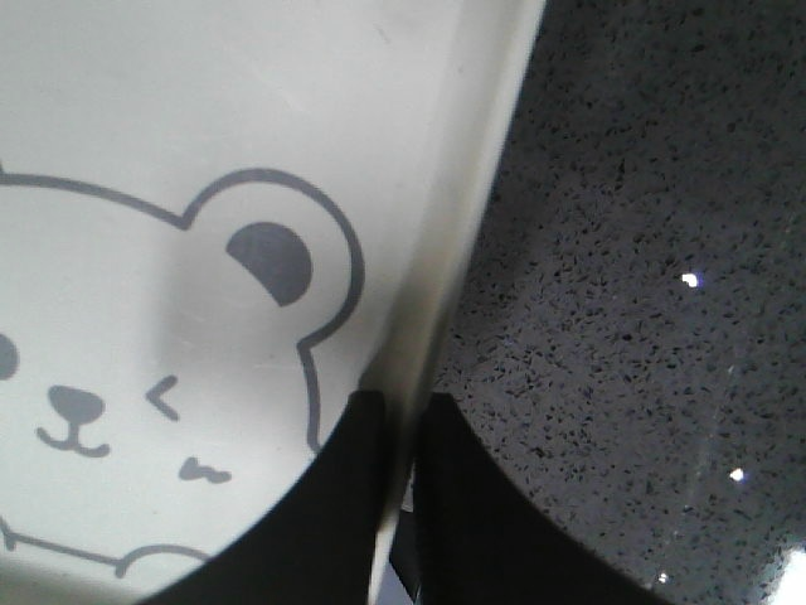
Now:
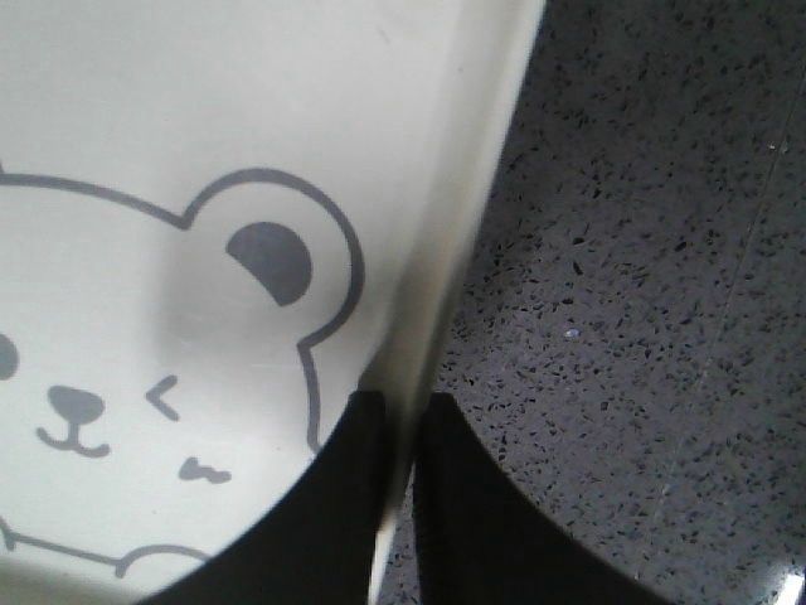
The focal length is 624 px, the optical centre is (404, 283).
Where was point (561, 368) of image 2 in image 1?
[687, 85]
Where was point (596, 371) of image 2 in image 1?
[725, 87]
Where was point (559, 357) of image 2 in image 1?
[686, 73]
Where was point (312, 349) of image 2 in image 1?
moved
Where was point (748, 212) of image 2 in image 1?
out of view
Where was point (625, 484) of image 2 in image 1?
[751, 210]
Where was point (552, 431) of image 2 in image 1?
[675, 155]
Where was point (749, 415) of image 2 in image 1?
out of view
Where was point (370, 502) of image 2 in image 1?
on the gripper
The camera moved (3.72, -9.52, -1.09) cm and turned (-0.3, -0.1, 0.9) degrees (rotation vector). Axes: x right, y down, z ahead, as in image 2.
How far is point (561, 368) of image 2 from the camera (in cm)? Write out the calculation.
In image 1: (687, 85)
Lens distortion: small
Corrected for the turn = (687, 85) rotated by (0.3, 0.1, -0.9) degrees = (686, 77)
Parallax in y = 77 − 368 = -291 px
Pixels from centre = 77 − 283 = -206 px
Depth = (focal length × move down − pixels from centre × move ahead) / parallax = (624 × (-9.52) − (-206) × (-1.09)) / (-291) = (-5940.48 − 224.54) / (-291) = -6165.02 / (-291) = 21.2 cm
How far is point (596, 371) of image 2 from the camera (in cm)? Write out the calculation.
In image 1: (725, 87)
Lens distortion: small
Corrected for the turn = (725, 87) rotated by (0.3, 0.1, -0.9) degrees = (724, 78)
Parallax in y = 78 − 371 = -293 px
Pixels from centre = 78 − 283 = -205 px
Depth = (focal length × move down − pixels from centre × move ahead) / parallax = (624 × (-9.52) − (-205) × (-1.09)) / (-293) = (-5940.48 − 223.45) / (-293) = -6163.93 / (-293) = 21.0 cm
